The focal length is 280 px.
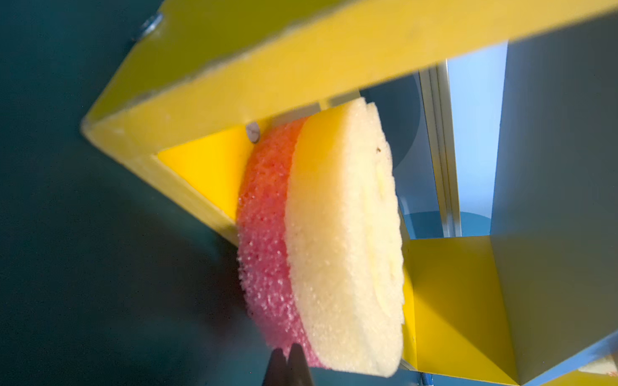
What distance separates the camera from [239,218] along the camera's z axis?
0.099 meters

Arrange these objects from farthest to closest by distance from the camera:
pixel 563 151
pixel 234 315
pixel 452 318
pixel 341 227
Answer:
pixel 452 318
pixel 563 151
pixel 234 315
pixel 341 227

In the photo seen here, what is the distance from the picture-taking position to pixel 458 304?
43.8cm

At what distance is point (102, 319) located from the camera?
0.213 ft

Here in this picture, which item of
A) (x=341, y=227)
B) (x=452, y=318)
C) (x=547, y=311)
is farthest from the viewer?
(x=452, y=318)

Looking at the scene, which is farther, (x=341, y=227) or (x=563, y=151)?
(x=563, y=151)

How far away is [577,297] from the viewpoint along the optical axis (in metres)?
0.174

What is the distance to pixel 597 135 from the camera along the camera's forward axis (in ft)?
0.473

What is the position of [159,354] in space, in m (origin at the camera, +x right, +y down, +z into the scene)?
(-0.043, 0.043, 0.077)

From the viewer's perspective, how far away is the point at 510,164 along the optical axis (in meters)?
0.296

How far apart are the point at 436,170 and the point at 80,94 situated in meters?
0.437

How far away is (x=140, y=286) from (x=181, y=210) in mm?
25

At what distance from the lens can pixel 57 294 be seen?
0.188 feet

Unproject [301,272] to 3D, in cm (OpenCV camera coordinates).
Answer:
(-0.3, 2.4, 8.9)

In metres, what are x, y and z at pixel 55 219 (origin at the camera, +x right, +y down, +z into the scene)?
(-0.057, 0.005, 0.058)

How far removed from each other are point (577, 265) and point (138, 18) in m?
0.238

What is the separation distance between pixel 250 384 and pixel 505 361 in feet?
1.356

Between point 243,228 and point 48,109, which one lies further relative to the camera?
point 243,228

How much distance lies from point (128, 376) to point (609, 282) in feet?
0.640

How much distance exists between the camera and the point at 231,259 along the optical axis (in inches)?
4.31

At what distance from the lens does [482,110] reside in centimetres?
41.0

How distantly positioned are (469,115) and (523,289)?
22.7cm

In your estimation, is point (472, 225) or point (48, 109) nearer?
point (48, 109)
